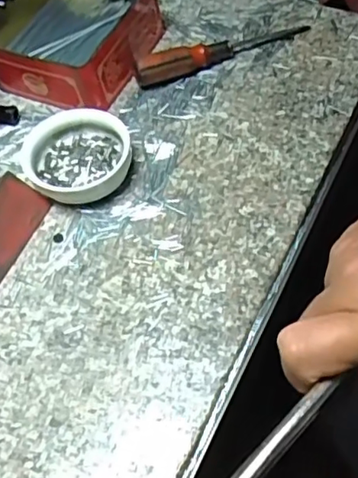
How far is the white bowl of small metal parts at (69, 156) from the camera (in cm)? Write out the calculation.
Edges: (19, 157), (132, 157)
Real span across the line of sight ≈ 7.8 cm
Span in the image = 132 - 19 = 113 px
Focal length ≈ 580 px
Distance = focal length × real span / span in the image = 580 × 7.8 / 113 = 40.0 cm
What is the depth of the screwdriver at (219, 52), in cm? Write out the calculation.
Edges: (136, 76), (308, 26)
Real span across the line of sight ≈ 14.4 cm
Span in the image = √((308 - 136)² + (76 - 26)²) = 179 px
Distance = focal length × real span / span in the image = 580 × 14.4 / 179 = 46.7 cm
